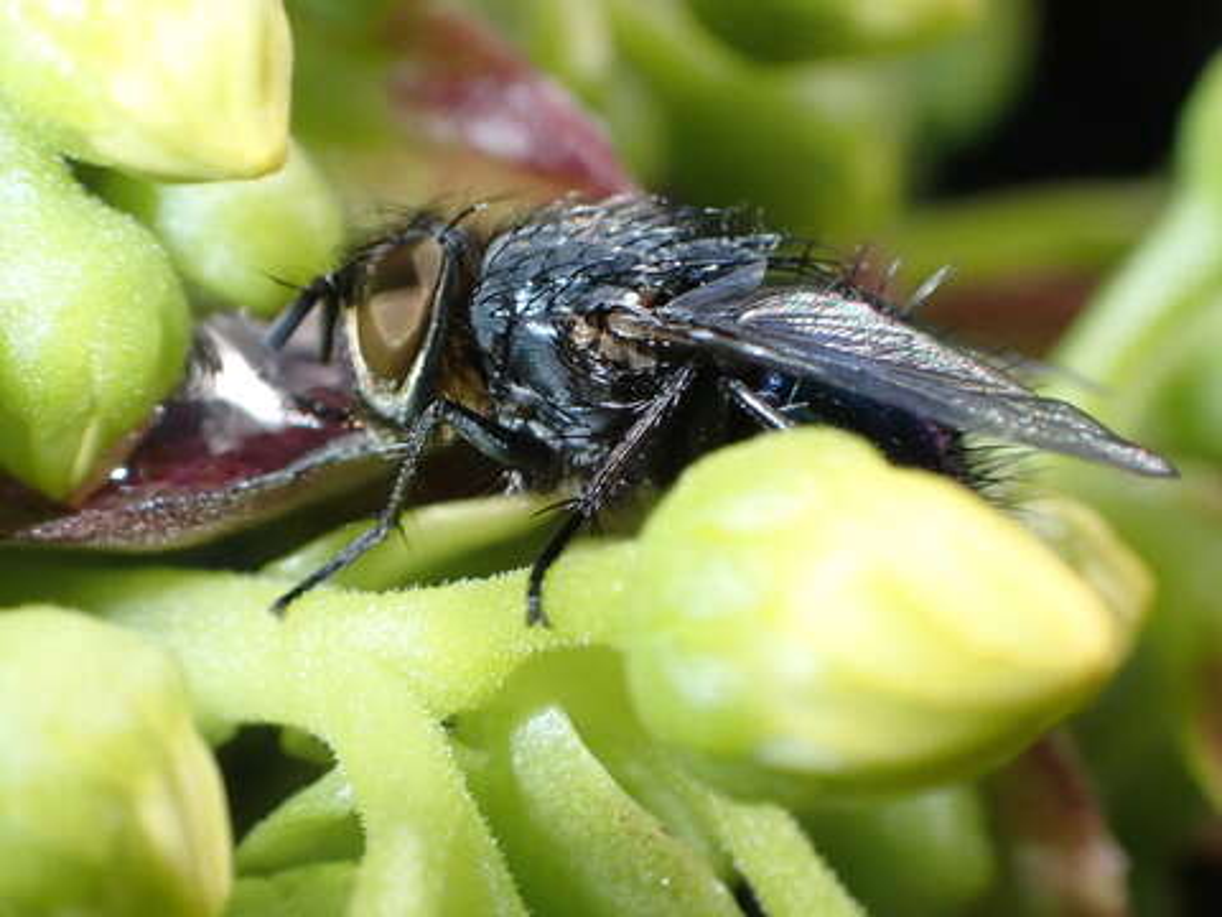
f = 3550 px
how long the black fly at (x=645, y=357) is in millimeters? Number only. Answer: 10
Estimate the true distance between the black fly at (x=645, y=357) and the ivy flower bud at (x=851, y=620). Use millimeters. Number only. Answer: 8
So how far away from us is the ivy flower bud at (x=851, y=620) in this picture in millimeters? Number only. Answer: 33
